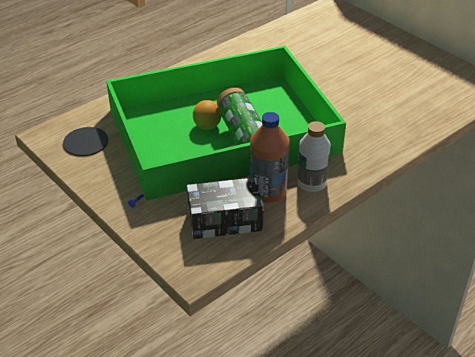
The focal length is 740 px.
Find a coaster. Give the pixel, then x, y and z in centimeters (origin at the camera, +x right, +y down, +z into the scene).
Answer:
(85, 141), at (-30.5, -7.4, 149.1)

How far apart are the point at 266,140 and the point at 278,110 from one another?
30.3cm

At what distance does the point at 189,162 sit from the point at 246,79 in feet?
1.214

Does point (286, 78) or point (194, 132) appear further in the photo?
point (286, 78)

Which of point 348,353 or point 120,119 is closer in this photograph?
point 120,119

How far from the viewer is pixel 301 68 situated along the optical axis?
1.559 meters

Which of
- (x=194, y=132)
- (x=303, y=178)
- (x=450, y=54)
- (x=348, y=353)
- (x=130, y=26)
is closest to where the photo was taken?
(x=303, y=178)

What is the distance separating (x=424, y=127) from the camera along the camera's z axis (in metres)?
1.529

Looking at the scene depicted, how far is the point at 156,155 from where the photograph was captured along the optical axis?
1.460 metres

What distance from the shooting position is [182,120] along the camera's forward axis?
5.071 ft

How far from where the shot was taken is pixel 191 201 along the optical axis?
4.174 ft

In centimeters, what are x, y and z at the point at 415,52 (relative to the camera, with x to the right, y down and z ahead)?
(42.0, -29.6, 174.7)

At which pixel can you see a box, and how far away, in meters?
(225,207), 1.261 meters

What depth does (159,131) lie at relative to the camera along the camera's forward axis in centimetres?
151.7

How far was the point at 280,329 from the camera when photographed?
2.305 metres

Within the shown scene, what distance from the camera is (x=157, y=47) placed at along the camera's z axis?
3553 millimetres

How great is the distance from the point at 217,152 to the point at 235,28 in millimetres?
2432

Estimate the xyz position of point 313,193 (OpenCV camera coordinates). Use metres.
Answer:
(0.141, 0.028, 1.379)

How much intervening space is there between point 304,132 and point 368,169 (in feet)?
0.484
